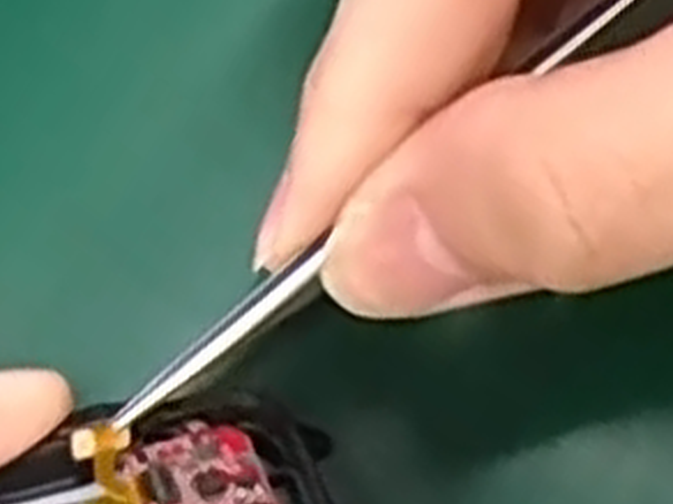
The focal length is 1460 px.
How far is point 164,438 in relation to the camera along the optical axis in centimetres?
16.9

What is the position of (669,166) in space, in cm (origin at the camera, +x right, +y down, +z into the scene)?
(3.0, -0.8, 13.4)

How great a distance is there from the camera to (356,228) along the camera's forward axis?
0.157m

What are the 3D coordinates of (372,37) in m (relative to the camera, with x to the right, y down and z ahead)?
(0.004, -0.021, 0.148)

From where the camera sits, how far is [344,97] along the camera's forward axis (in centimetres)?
15.1

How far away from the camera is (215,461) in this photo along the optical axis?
0.548ft

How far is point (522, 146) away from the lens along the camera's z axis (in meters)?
0.139

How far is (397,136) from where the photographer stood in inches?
6.00

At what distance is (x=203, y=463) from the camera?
16.7 centimetres

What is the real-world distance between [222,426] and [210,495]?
0.010m

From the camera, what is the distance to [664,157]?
13.4 cm

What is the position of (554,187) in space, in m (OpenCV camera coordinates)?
(0.020, -0.006, 0.136)

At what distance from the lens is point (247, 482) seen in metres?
0.165

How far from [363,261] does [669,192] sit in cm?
3.6

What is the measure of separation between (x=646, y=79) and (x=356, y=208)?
35 mm
